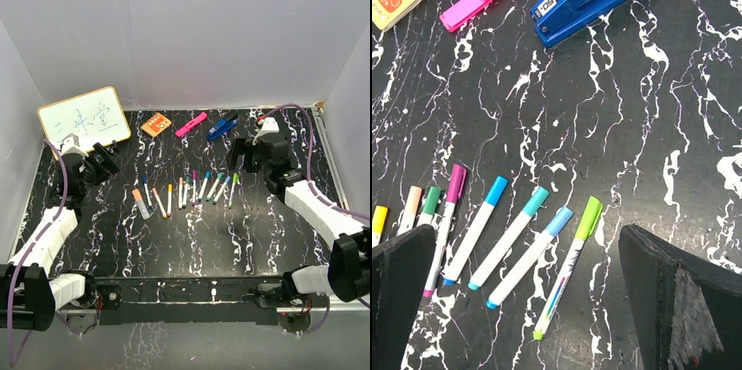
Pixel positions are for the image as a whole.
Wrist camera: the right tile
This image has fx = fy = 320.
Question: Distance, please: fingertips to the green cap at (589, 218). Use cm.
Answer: 15.3 centimetres

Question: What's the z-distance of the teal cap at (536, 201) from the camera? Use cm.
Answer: 31.0 centimetres

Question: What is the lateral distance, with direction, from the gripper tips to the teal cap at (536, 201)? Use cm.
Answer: right 0.3 centimetres

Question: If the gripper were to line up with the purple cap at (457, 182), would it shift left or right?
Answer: left

